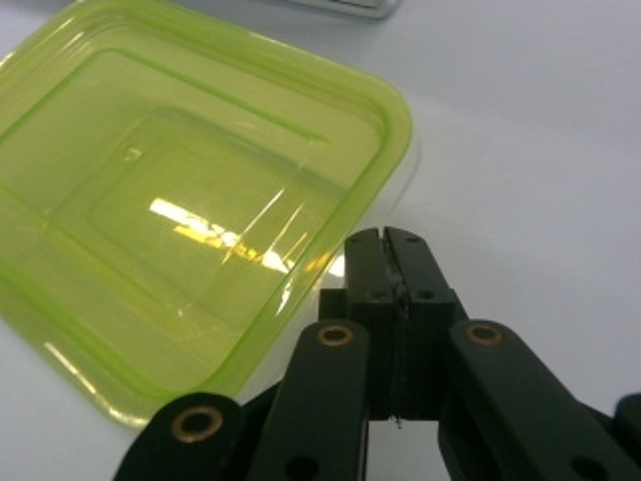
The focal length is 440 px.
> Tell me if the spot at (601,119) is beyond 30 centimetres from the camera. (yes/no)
no
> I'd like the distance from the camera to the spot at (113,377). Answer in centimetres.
15 centimetres
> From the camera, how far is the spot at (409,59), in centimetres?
20 centimetres
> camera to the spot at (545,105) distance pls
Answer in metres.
0.17 metres
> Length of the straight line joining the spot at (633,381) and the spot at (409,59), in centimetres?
15 centimetres
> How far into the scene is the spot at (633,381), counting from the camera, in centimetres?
13 centimetres
